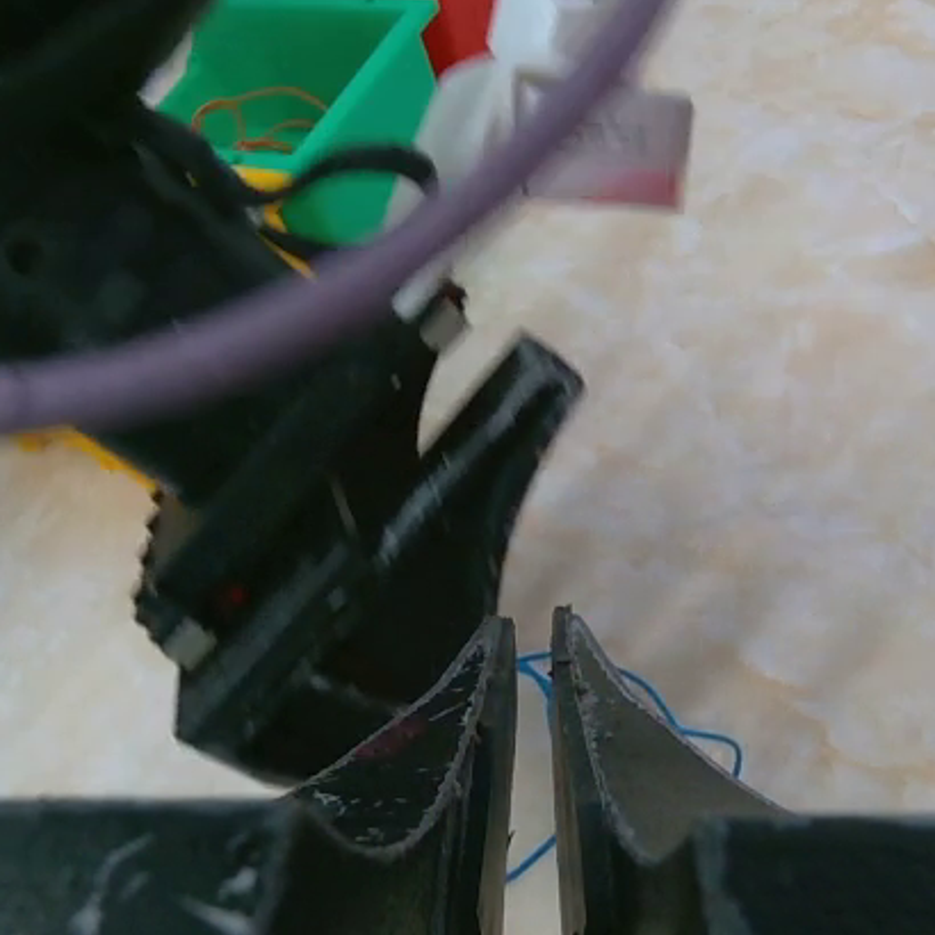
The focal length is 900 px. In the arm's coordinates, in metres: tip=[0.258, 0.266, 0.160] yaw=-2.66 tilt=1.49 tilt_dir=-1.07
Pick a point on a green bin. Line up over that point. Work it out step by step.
Green bin: pixel (345, 49)
Spot straight below the gripper: (639, 857)
Error right in the picture ≈ -0.116 m
Error up in the picture ≈ 0.364 m
Picture right, in the arm's axes = (cos(yaw), sin(yaw)) = (cos(-2.66), sin(-2.66)) = (-0.886, -0.463)
Picture up, in the arm's axes = (-sin(yaw), cos(yaw)) = (0.463, -0.886)
Move = error right * picture right + error up * picture up = -0.116 * (-0.886, -0.463) + 0.364 * (0.463, -0.886) = (0.271, -0.269) m
Target = tip + move = (0.258, 0.266) + (0.271, -0.269) = (0.529, -0.003) m
Distance to move = sqrt(0.271^2 + (-0.269)^2) = 0.382 m
Already lined up (within 0.02 m)? 0.382 >= 0.02, so no
